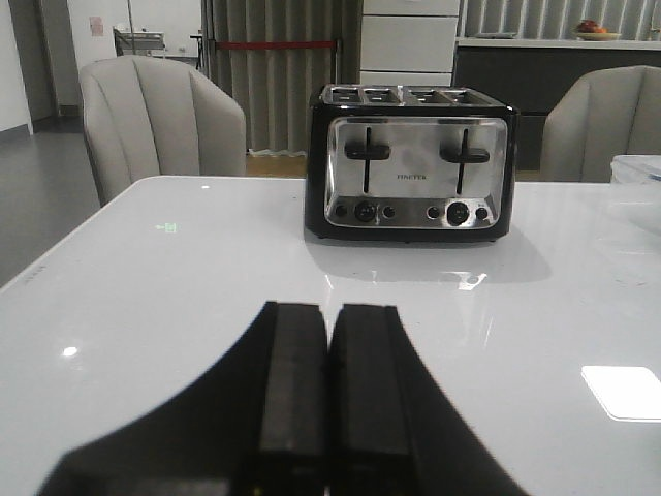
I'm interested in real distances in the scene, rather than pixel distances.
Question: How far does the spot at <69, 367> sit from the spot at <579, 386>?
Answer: 40.2 centimeters

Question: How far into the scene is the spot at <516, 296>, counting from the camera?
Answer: 52.8 centimeters

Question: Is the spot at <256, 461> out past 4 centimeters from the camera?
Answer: Yes

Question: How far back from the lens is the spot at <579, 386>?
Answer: 39.5 centimeters

